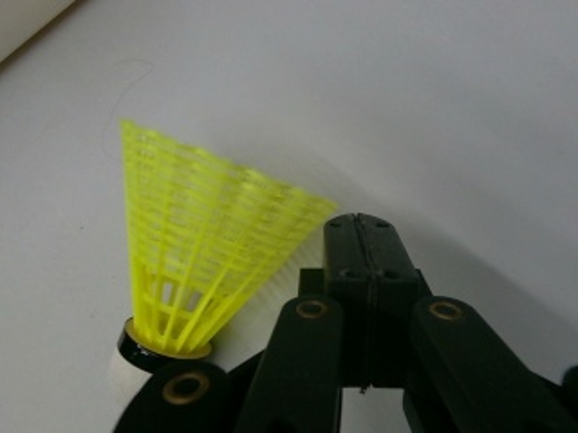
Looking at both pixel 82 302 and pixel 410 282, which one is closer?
pixel 410 282

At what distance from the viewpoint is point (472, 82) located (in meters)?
0.140

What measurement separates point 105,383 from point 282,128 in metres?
0.112

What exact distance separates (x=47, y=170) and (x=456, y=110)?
0.180 m

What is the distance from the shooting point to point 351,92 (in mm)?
154

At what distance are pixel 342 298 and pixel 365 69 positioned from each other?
4.41 inches

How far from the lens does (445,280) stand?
118 mm

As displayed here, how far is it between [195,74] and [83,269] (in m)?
0.097

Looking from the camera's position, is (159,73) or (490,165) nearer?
(490,165)

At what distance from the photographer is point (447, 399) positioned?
0.177 ft

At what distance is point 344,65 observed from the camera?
0.526 feet

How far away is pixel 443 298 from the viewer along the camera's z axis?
73 millimetres

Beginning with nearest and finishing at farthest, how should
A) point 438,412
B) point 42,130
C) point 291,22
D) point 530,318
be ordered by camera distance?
1. point 438,412
2. point 530,318
3. point 291,22
4. point 42,130

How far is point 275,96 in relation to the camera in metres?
0.165

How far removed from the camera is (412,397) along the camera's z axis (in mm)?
71

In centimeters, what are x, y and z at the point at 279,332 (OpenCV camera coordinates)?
(-0.2, 1.9, 6.6)

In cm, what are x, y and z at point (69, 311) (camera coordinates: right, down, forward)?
(-8.4, 3.6, 15.5)

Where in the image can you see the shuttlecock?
[194,262]
